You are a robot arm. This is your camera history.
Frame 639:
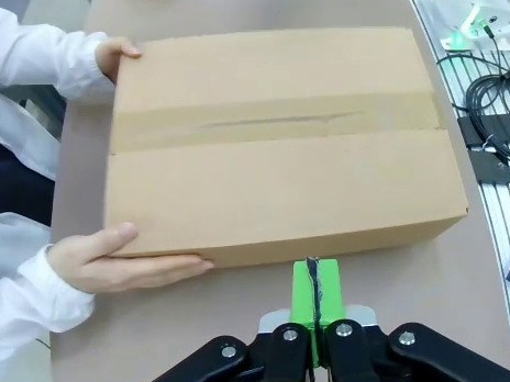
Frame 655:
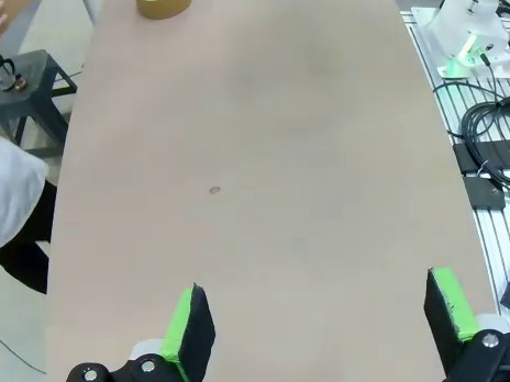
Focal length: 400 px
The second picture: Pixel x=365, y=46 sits 639 millimeters from the camera.
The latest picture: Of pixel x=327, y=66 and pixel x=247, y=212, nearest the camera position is pixel x=247, y=212.
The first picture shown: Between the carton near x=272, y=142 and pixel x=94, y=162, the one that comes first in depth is the carton near x=272, y=142.
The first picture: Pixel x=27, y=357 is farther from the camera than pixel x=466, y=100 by 576 millimeters.
